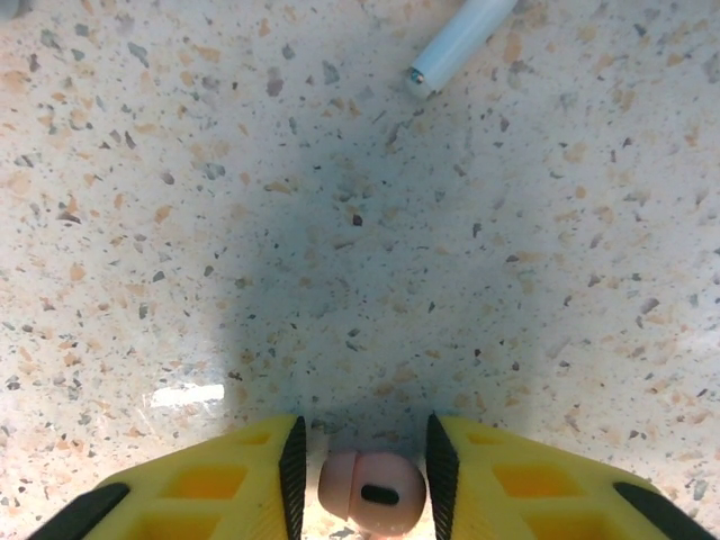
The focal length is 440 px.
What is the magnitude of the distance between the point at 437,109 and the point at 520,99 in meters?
0.014

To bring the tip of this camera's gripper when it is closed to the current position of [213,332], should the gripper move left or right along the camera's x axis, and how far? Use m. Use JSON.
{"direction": "left", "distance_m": 0.031}

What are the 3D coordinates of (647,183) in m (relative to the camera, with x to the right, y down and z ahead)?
(0.051, -0.016, 0.078)

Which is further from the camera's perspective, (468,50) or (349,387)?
(349,387)

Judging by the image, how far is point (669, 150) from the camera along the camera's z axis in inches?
3.02

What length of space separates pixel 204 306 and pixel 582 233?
2.87 inches

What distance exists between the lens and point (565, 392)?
0.089 m

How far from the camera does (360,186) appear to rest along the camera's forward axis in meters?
0.079

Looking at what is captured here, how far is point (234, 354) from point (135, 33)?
6.0 cm

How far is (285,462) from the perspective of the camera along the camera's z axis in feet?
0.236

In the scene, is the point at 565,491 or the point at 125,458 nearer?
the point at 565,491

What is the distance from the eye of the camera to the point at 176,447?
0.095m

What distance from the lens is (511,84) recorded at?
74mm

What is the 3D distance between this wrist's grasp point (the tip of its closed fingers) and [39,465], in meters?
0.073

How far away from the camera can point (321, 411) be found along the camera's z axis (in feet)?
0.300

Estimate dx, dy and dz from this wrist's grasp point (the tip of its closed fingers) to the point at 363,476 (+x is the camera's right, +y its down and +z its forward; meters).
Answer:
(-0.001, 0.004, -0.009)

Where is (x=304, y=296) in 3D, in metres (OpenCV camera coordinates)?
(-0.011, 0.004, 0.085)

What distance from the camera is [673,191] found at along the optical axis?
78 mm

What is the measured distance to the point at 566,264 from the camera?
0.082m

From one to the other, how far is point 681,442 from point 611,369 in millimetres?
24

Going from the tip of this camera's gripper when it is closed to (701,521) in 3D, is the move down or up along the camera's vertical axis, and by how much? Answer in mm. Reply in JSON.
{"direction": "down", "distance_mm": 20}

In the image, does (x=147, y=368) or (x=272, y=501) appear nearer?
(x=272, y=501)

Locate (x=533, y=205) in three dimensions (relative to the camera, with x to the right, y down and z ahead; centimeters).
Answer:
(3.1, -1.3, 8.0)

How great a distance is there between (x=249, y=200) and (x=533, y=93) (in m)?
0.053
